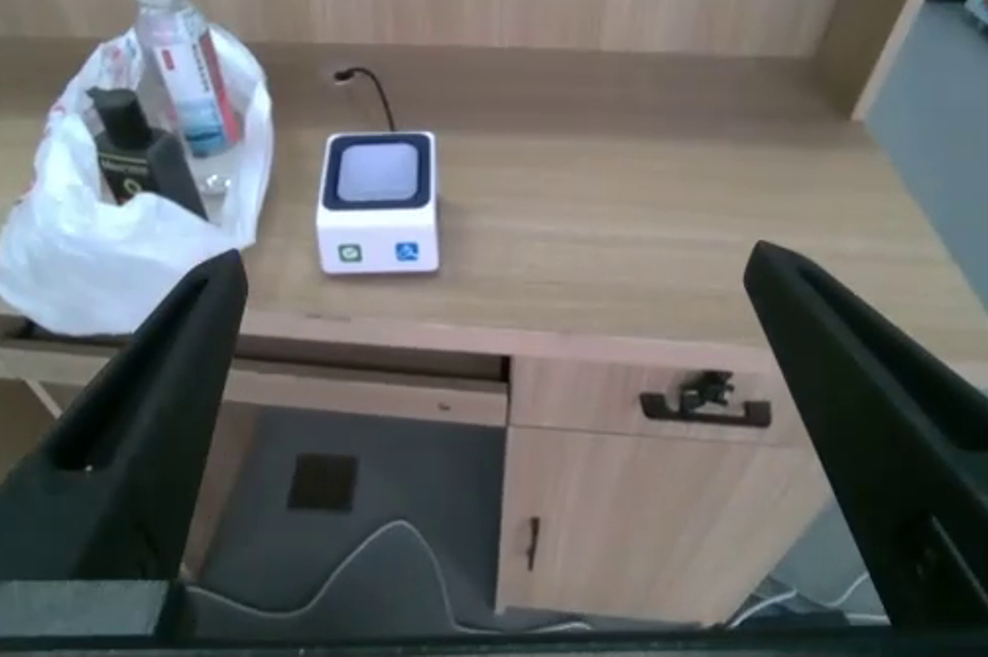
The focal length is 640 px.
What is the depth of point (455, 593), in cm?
103.6
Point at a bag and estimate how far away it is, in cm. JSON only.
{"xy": [93, 256], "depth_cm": 43.0}
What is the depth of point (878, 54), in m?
0.64
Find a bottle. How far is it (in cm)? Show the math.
Position in the image: (140, 148)
Opposite edges: (101, 169), (179, 143)
Span in pixels = √((179 − 101)² + (169 − 143)²) = 82 px
True span ≈ 6.0 cm
Depth = focal length × true span / span in pixels = 640 × 6.0 / 82 = 46.8 cm
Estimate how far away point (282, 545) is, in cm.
109.1
